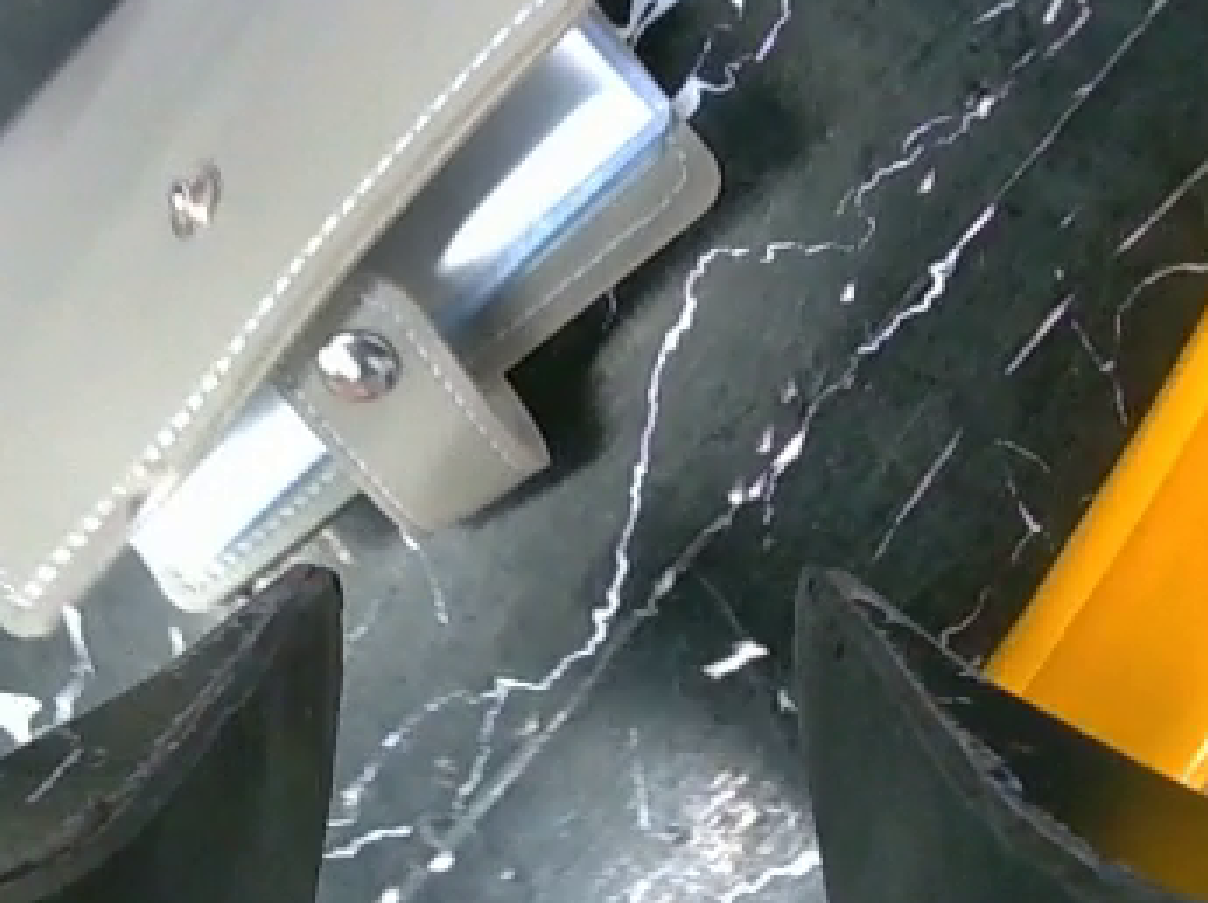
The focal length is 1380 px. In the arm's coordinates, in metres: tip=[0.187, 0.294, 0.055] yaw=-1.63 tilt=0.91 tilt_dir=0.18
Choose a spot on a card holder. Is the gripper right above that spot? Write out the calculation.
Card holder: at (148, 260)
Where the gripper would land: (667, 572)
Offset right in the image: about -0.052 m
Offset up in the image: about 0.041 m
Image right, in the arm's axes = (cos(yaw), sin(yaw)) = (cos(-1.63), sin(-1.63)) = (-0.059, -0.998)
Image up, in the arm's axes = (-sin(yaw), cos(yaw)) = (0.998, -0.059)
Move = offset right * image right + offset up * image up = -0.052 * (-0.059, -0.998) + 0.041 * (0.998, -0.059) = (0.044, 0.049) m
Goal = tip + move = (0.187, 0.294) + (0.044, 0.049) = (0.231, 0.343) m
Length of the move = sqrt(0.044^2 + 0.049^2) = 0.066 m
Lined up (within 0.02 m)? 0.066 >= 0.02, so no
